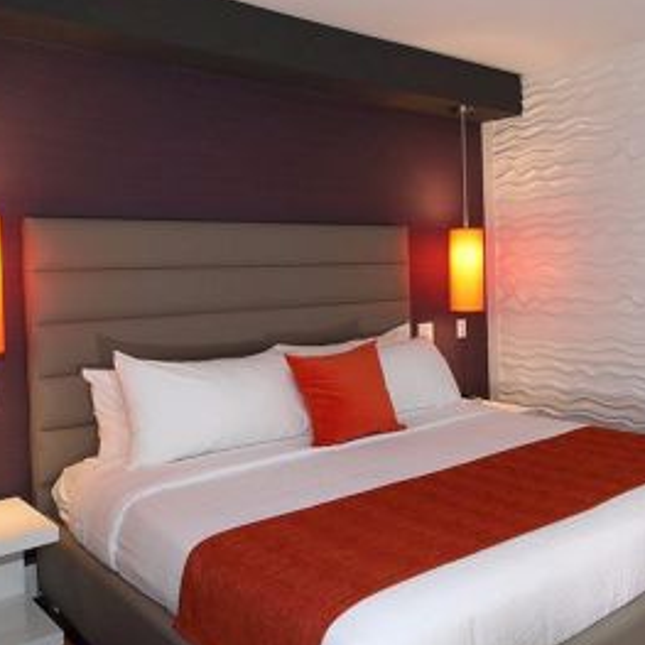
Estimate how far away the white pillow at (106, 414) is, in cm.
306.8
